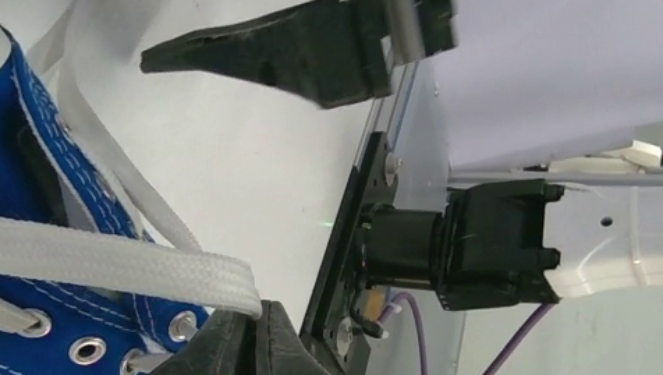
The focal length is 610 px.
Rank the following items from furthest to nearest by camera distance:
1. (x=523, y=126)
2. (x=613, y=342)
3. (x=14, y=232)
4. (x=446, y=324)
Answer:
(x=613, y=342), (x=446, y=324), (x=523, y=126), (x=14, y=232)

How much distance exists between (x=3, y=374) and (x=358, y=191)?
35.6 cm

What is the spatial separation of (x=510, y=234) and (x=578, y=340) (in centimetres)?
215.6

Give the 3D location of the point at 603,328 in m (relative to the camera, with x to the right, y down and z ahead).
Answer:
(1.018, 0.533, 2.322)

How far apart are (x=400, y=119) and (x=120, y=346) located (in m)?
0.460

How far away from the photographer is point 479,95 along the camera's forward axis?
0.744m

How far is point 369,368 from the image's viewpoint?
1.742 feet

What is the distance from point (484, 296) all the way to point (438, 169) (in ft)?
1.145

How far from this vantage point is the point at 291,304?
38.0cm

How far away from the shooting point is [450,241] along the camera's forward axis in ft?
1.410

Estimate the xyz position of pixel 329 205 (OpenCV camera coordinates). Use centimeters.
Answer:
(-0.2, 1.4, 43.7)

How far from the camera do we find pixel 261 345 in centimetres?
10.7

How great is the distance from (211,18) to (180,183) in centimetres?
8.1

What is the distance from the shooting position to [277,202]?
35.9 cm

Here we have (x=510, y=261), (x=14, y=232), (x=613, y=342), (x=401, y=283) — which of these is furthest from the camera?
(x=613, y=342)

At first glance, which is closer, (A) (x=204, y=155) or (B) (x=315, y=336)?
(A) (x=204, y=155)

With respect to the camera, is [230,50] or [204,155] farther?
[204,155]

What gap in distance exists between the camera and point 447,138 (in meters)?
0.804

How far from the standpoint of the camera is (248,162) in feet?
1.065

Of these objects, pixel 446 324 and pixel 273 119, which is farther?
pixel 446 324

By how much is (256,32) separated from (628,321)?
2.463 metres

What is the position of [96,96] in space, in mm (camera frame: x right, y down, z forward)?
(-86, -33, 219)

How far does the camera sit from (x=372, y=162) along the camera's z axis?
49.7 centimetres
